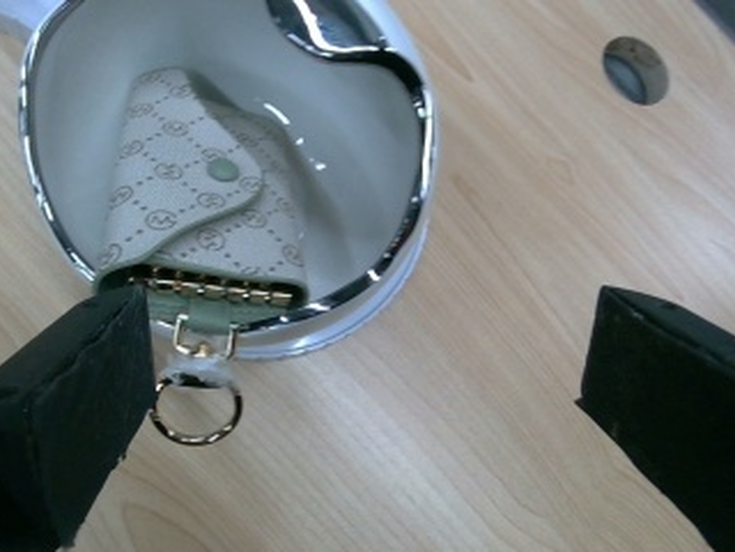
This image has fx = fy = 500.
1. I want to know how far the point at [720, 380] is from the camera. [centimeters] Round it. Write numbers in words.
Seven centimetres
2. I'd like the distance from the camera to the point at [191, 102]. [centimeters] Round it. Write numbers in words.
Eighteen centimetres
3. What's the distance to the point at [717, 83] from the camera position (centimeters)? Round it. Write numbers in words.
Thirty-five centimetres
4. Kindly provide the distance between the point at [214, 93] and the point at [559, 100]. [centimeters] Round it. Write numbers in words.
Twenty-one centimetres
